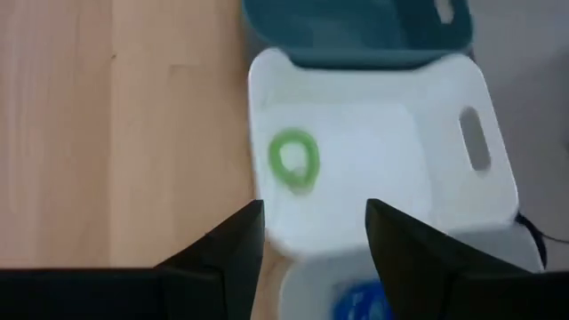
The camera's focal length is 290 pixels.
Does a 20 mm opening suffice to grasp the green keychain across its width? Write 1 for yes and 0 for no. 0
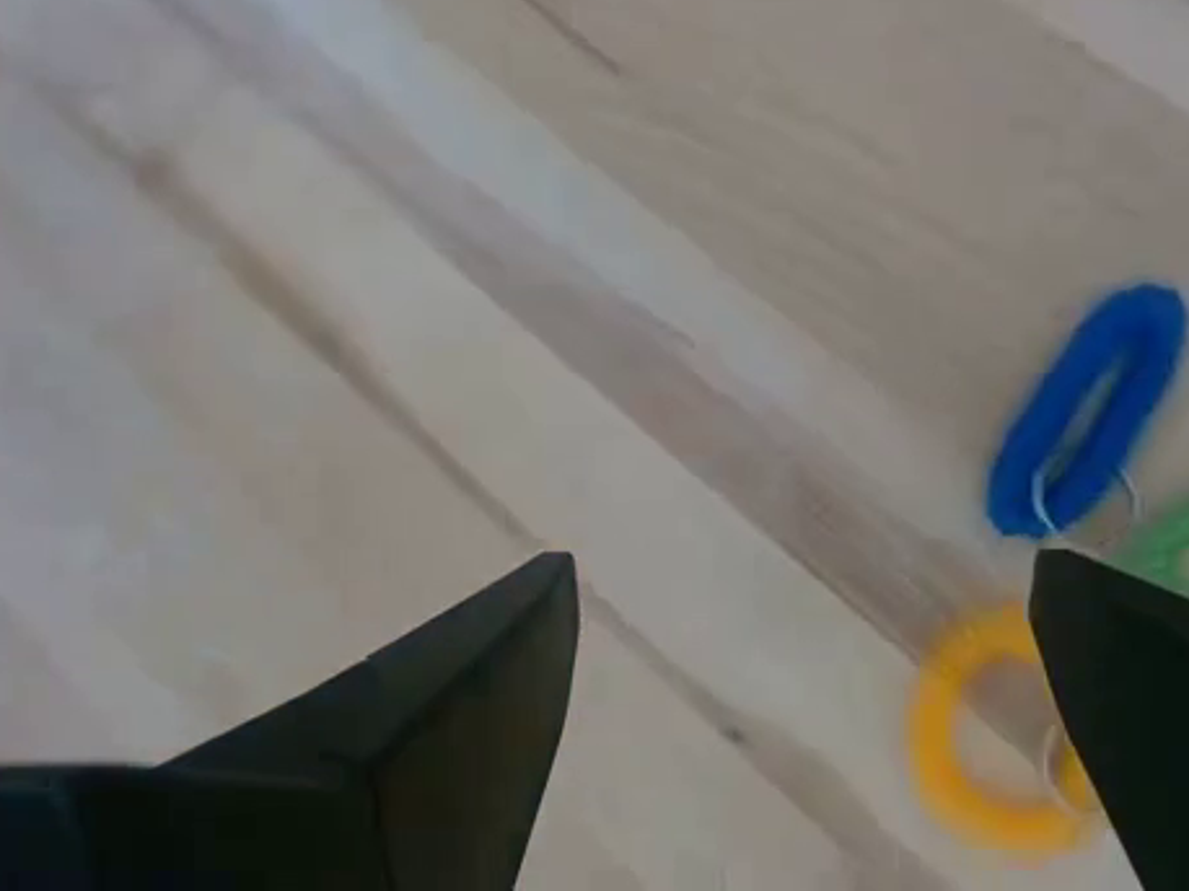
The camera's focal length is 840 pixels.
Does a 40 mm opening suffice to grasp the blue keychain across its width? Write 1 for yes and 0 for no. 1
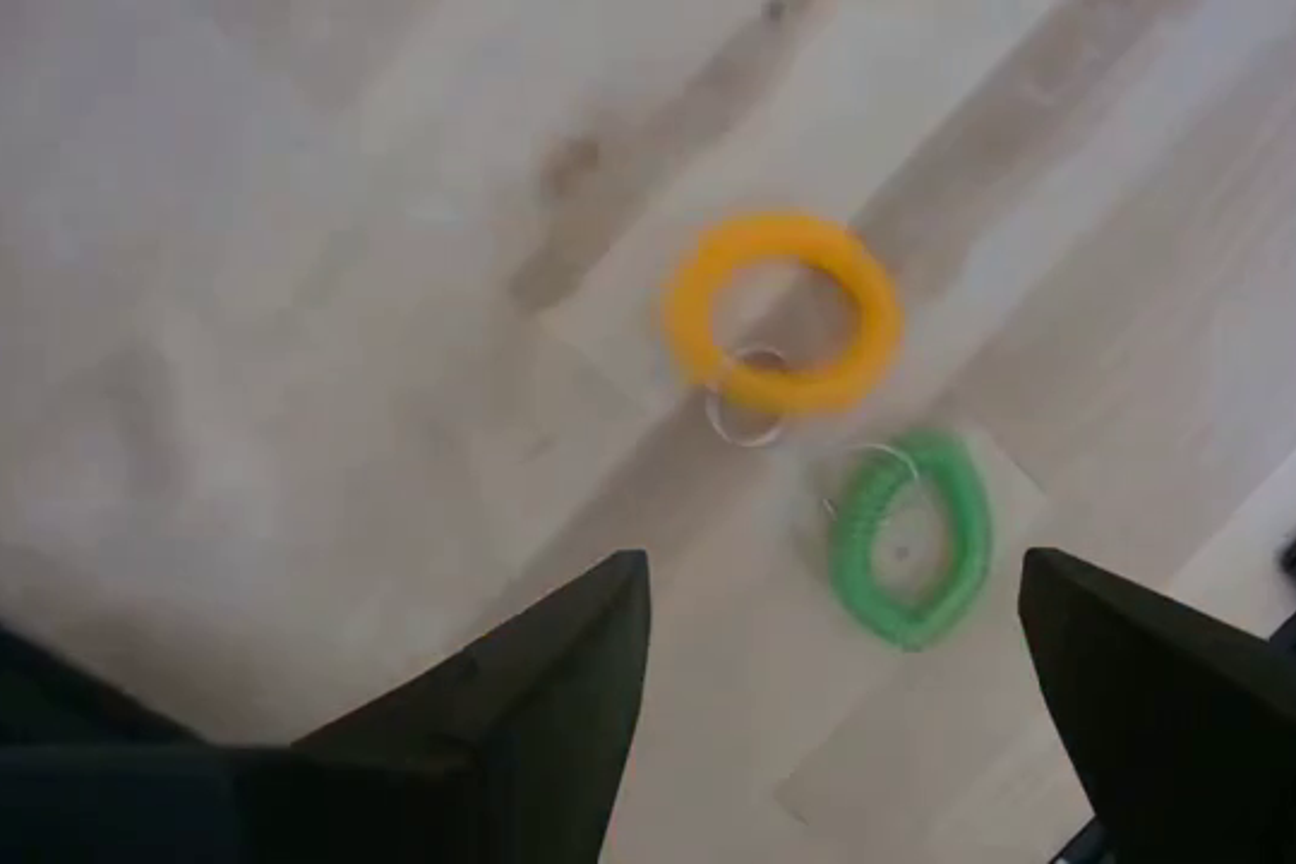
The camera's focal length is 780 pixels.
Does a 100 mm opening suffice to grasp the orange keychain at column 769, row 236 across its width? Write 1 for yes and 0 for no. 1
